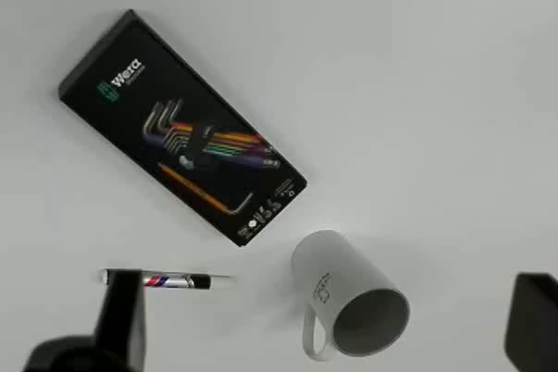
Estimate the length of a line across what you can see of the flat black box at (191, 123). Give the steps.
True span ≈ 9.6 cm
Edge pixels: (146, 170), (219, 95)
Span in the image = √((219 - 146)² + (170 - 95)²) = 105 px
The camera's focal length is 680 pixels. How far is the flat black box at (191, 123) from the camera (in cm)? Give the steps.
Depth = focal length × true span / span in the image = 680 × 9.6 / 105 = 62.2 cm
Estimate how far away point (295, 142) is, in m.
0.693
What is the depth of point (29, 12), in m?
0.567
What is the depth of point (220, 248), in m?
0.731
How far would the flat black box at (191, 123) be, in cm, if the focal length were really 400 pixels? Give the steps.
Depth = focal length × true span / span in the image = 400 × 9.6 / 105 = 36.6 cm
